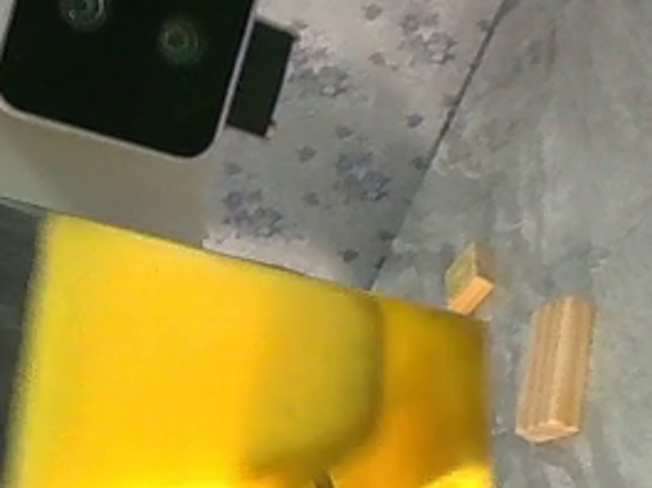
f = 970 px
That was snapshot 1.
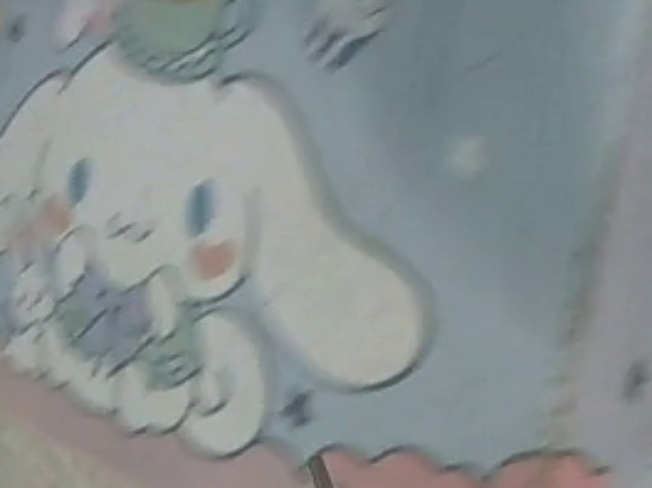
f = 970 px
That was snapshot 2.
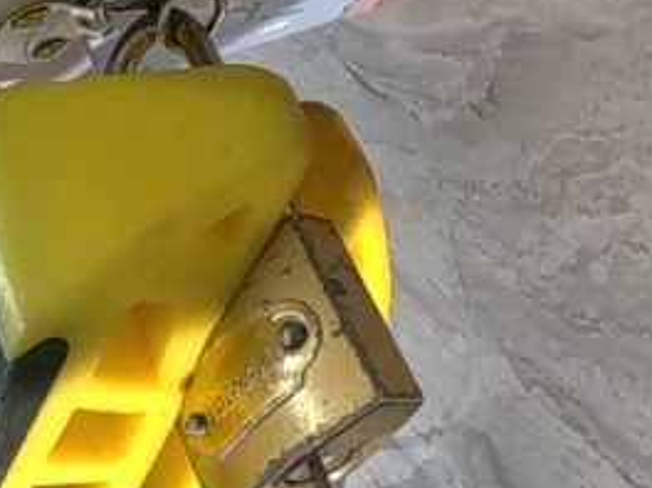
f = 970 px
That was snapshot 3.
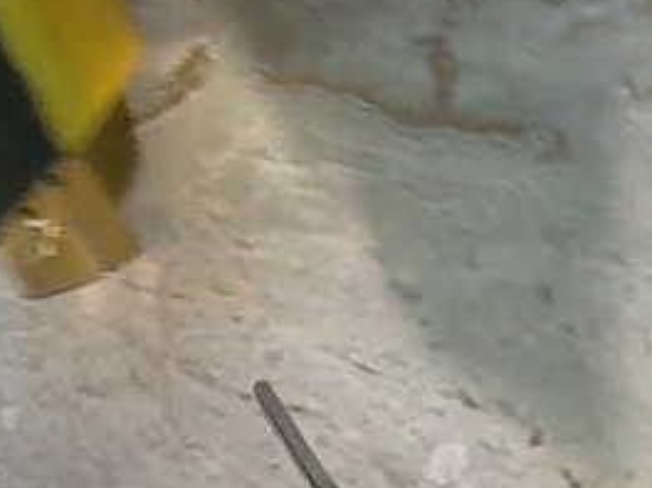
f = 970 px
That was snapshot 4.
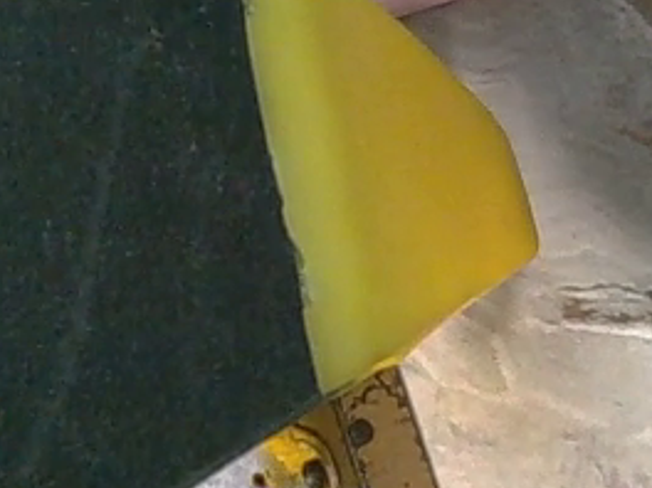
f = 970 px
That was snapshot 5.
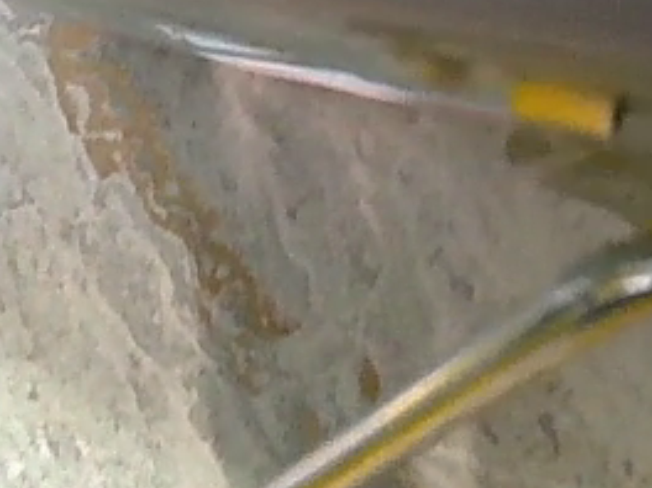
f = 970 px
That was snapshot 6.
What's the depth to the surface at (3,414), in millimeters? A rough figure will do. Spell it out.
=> One hundred twenty-two millimetres
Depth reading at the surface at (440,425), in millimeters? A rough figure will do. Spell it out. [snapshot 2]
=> One hundred thirteen millimetres
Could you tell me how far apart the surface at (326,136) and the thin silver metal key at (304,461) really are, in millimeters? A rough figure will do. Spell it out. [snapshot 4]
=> Forty-three millimetres
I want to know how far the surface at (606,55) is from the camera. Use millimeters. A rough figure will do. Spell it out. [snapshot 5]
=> One hundred fourteen millimetres
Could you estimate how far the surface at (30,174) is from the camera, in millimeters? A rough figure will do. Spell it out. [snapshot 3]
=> Ninety-three millimetres
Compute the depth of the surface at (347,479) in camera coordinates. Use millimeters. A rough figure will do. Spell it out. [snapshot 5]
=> Eighty-six millimetres
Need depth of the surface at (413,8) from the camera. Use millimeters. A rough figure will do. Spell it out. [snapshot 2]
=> One hundred twenty-three millimetres
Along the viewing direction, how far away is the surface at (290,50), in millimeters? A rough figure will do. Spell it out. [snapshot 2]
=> One hundred thirty-nine millimetres
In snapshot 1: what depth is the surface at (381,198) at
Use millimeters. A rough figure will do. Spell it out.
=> Seven hundred nineteen millimetres
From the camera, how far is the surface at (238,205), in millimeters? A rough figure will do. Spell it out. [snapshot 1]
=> Seven hundred two millimetres
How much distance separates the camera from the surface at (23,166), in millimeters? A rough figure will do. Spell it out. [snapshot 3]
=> Ninety-three millimetres
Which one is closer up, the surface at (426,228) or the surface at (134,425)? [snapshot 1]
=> The surface at (134,425)
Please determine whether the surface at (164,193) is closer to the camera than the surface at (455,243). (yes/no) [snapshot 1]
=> Yes
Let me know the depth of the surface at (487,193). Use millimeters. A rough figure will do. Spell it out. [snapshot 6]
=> Ninety-seven millimetres
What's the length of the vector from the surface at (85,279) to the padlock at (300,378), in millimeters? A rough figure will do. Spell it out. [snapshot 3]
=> Twenty-three millimetres
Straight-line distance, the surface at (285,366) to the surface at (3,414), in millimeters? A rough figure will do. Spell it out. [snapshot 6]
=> Forty millimetres
